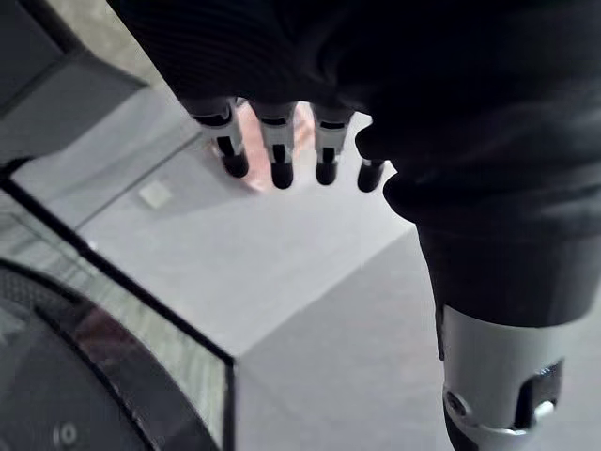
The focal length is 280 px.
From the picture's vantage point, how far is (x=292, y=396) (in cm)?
102.9

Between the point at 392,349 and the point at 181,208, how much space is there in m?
0.906

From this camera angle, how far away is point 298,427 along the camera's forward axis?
0.926m

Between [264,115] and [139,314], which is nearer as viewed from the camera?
[264,115]

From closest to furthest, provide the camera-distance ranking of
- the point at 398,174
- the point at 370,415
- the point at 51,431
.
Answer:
1. the point at 398,174
2. the point at 51,431
3. the point at 370,415

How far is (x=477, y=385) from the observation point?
3.27 inches

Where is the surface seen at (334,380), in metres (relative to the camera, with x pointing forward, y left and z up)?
(0.980, -0.092, -0.503)

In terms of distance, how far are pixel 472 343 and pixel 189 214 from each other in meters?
1.130

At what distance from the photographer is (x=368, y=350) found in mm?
991

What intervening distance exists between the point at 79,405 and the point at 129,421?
20 millimetres

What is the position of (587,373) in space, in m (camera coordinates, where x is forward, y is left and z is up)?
(0.624, -0.624, -0.310)

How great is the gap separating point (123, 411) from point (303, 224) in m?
1.132

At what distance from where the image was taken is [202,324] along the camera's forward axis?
1257 mm

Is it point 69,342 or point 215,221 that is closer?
point 69,342

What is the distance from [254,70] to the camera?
7.6 centimetres

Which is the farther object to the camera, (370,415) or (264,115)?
(370,415)

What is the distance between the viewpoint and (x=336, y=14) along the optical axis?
1.97 inches

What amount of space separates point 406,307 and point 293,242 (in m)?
0.524

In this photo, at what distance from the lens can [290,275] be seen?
1293 mm

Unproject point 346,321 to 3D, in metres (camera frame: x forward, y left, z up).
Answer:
(1.151, -0.154, -0.355)

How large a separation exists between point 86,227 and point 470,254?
125.5 cm

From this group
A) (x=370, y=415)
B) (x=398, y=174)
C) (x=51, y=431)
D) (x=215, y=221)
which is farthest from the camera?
(x=215, y=221)

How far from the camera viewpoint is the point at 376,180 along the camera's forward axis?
18.4cm
